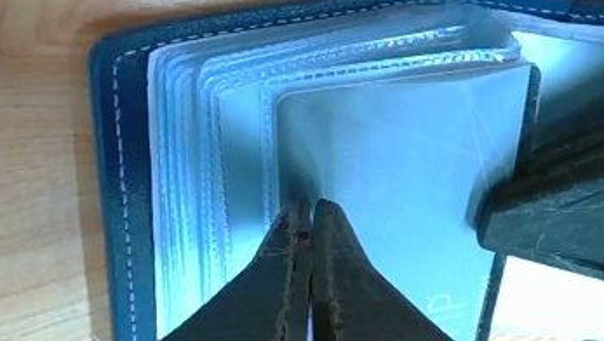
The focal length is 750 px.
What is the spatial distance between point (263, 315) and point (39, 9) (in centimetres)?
6.4

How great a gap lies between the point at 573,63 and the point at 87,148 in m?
0.10

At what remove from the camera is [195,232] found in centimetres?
14.6

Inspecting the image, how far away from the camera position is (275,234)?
0.12m

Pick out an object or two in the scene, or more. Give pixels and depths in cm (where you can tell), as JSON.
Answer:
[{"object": "card holder", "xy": [117, 190], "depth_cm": 13.7}, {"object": "clear sleeves", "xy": [401, 153]}]

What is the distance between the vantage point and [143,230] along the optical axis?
0.470ft

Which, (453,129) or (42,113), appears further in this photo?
(453,129)

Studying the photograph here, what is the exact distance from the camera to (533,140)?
0.17m

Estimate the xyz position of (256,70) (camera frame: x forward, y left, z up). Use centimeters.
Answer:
(13.3, 0.8, 1.8)

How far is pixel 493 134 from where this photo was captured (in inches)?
6.21

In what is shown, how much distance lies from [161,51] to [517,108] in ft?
0.25

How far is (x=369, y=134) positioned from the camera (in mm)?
147

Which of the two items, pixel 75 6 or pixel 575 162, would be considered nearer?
pixel 75 6

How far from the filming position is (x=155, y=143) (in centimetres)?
13.4

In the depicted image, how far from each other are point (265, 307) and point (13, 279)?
7.3cm

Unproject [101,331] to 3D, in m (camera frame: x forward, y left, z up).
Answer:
(0.164, 0.043, -0.034)

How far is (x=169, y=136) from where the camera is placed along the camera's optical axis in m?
0.13

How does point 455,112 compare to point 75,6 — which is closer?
point 75,6
